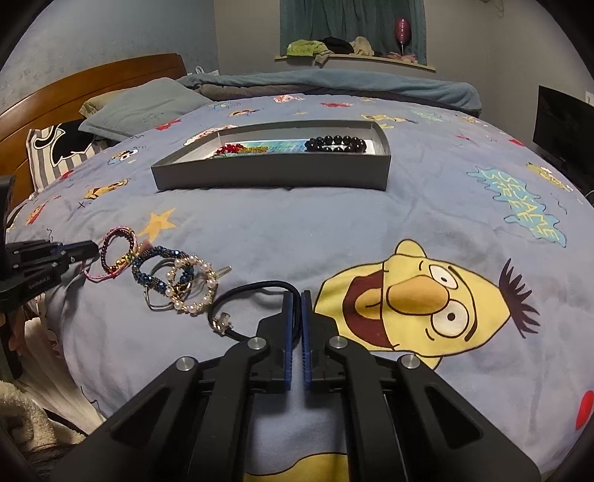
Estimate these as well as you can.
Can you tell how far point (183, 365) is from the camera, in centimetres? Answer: 6.4 centimetres, roughly.
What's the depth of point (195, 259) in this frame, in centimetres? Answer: The depth is 14.8 centimetres.
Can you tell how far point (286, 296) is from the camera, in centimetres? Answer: It's 12.0 centimetres away.
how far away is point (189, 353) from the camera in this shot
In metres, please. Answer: I'd estimate 0.114 metres.
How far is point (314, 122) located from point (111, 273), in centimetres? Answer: It comes to 36.4 centimetres.
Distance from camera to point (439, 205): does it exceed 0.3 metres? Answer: No
